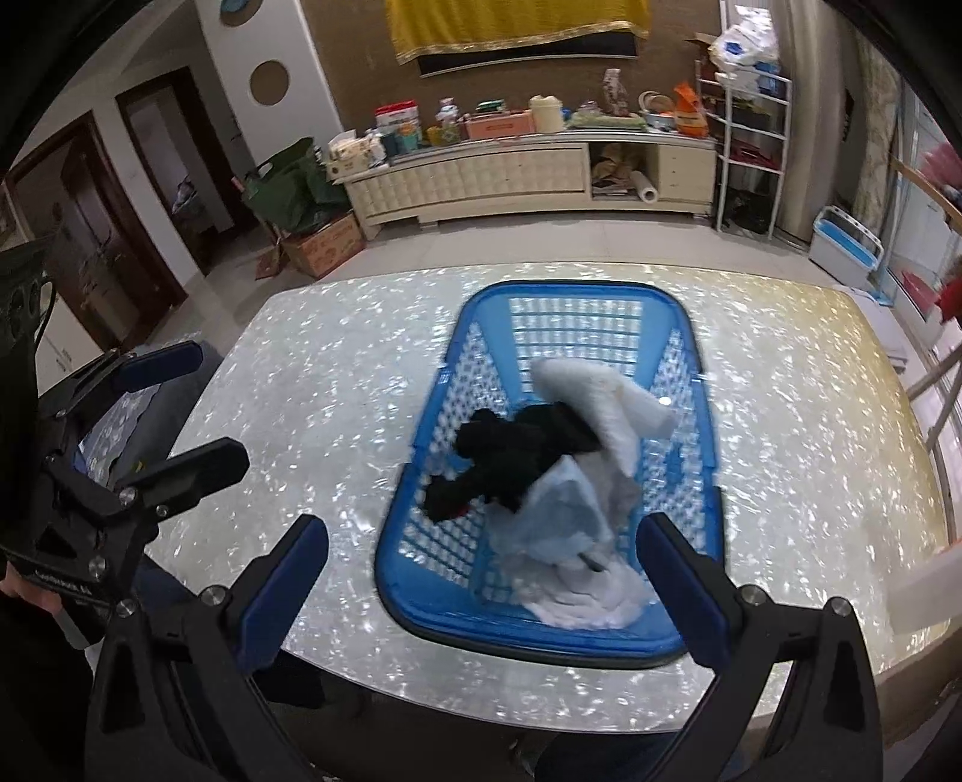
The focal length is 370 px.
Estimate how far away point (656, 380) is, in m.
0.296
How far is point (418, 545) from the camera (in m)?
0.204
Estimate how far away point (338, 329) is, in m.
0.538
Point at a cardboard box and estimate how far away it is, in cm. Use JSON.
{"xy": [318, 254], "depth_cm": 151.3}
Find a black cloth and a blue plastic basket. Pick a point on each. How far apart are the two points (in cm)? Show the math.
Black cloth: pixel (512, 455), depth ≈ 23.6 cm
Blue plastic basket: pixel (442, 588), depth ≈ 22.3 cm
Offset in the image plane ≈ 10.0 cm
Depth offset = 23.6 − 22.3 = 1.3 cm
Total distance = √(offset in the image plane² + depth offset²) = √(10.0² + 1.3²) = 10.1 cm
